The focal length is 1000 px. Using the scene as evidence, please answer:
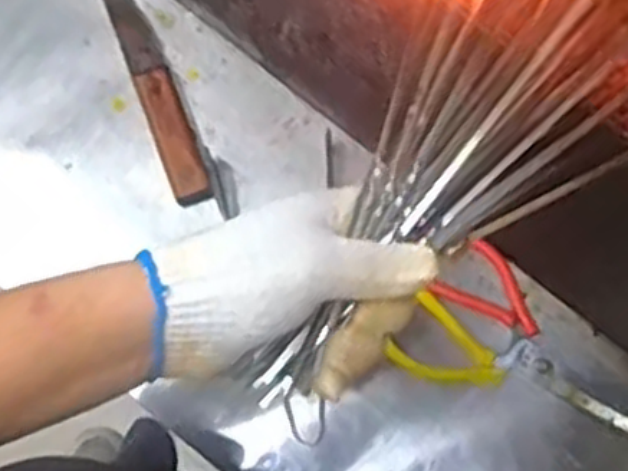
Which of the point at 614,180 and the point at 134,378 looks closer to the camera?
the point at 134,378

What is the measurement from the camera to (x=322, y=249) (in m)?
0.445

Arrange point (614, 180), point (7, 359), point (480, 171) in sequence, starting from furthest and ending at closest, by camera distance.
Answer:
point (614, 180), point (480, 171), point (7, 359)

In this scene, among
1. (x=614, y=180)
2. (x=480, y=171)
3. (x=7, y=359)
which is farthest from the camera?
(x=614, y=180)

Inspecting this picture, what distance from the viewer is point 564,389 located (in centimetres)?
73.4

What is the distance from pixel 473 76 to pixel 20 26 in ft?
1.444

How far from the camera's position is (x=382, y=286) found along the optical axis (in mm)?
463

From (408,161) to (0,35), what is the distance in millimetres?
444

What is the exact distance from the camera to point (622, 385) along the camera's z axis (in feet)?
2.402

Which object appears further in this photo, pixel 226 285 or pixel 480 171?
pixel 480 171

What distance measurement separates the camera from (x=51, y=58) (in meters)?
0.790

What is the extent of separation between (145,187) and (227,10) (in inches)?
5.82

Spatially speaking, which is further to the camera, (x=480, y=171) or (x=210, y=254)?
(x=480, y=171)

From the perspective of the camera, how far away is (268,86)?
0.793 metres

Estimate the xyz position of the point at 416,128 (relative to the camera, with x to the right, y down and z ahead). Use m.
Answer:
(0.050, -0.053, 0.495)

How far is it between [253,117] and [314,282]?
365 millimetres

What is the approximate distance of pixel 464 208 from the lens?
19.34 inches

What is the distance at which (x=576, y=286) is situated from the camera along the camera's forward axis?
755 mm

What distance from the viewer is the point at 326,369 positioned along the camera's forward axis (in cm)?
46.5

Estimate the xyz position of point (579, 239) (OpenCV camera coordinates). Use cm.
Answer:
(19.8, 0.3, 75.1)

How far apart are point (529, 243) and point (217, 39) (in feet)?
0.971

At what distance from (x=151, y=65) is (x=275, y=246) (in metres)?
0.377

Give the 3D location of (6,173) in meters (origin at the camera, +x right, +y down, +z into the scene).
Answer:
(-0.239, -0.049, 0.774)
